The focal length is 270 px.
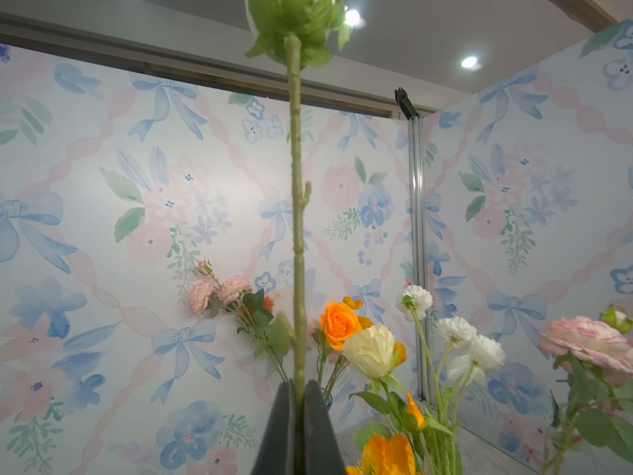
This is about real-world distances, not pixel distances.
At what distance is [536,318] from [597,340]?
1.756 ft

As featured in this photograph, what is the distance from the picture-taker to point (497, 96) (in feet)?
2.543

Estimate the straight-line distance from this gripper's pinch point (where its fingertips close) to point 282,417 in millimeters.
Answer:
21

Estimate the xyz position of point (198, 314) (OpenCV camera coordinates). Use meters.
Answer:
(-0.270, 0.165, 0.581)

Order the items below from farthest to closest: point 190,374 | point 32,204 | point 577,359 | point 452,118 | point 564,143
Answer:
point 452,118 → point 564,143 → point 190,374 → point 32,204 → point 577,359

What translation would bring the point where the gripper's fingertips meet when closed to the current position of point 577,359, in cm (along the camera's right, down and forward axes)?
(28.0, 6.6, 20.4)

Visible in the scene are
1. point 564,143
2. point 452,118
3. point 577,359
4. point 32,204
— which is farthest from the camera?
point 452,118

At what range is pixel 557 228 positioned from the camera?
685mm

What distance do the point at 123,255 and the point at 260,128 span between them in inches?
17.57

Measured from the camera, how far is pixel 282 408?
0.250 ft

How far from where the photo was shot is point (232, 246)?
2.213 feet

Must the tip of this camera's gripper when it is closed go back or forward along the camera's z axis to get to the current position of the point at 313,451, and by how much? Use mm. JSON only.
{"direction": "back", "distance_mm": 30}

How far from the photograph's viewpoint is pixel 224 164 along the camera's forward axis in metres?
0.666

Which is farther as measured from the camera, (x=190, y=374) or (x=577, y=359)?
(x=190, y=374)

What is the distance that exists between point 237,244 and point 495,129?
770mm

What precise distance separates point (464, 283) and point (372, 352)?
684 mm

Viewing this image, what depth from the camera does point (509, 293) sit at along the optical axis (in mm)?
784

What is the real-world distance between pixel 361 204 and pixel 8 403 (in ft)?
3.059

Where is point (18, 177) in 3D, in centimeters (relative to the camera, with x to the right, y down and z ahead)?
(-55.9, -10.6, 45.6)

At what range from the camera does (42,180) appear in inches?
18.67

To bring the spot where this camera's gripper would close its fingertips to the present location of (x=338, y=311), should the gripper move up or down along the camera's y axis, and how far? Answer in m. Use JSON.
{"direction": "down", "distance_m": 0.068}

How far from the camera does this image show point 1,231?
1.450ft

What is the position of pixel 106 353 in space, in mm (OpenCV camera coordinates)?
(-448, 230, 524)

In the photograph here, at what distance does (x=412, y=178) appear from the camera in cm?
99.8

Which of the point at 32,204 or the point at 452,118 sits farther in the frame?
the point at 452,118

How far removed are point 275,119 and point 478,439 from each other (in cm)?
102.8
